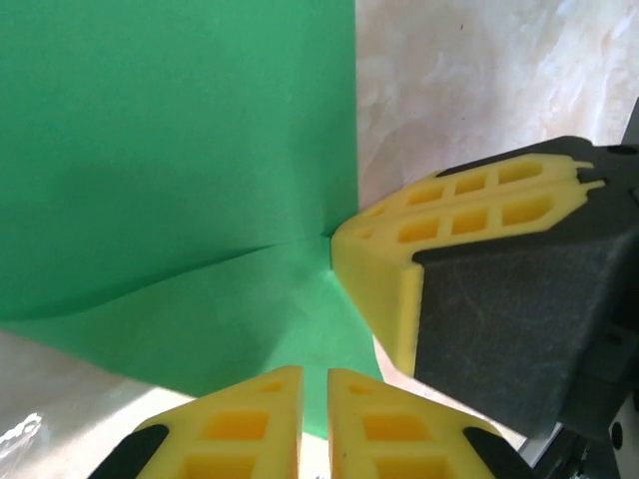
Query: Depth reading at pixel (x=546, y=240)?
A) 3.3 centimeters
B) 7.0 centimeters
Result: B) 7.0 centimeters
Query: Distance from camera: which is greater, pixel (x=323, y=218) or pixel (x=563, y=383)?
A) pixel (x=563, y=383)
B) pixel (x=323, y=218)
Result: B) pixel (x=323, y=218)
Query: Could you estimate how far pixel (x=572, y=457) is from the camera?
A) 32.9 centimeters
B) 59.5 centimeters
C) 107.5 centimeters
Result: A) 32.9 centimeters
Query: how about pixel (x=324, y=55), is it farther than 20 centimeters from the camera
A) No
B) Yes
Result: A) No
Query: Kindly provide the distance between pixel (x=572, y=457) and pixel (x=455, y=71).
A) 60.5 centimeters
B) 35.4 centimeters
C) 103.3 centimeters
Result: B) 35.4 centimeters
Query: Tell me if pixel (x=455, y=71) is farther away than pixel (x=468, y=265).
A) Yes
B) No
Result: A) Yes
